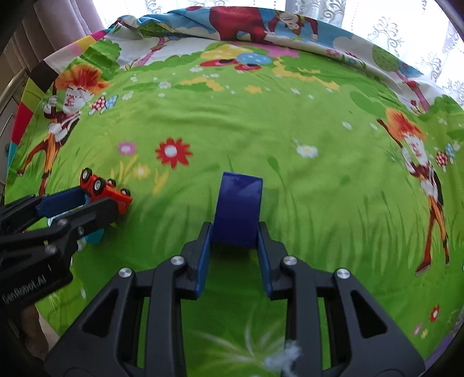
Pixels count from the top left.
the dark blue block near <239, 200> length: 5 centimetres.
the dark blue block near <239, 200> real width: 3 centimetres.
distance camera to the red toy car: 10 centimetres.
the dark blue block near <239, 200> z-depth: 11 centimetres.
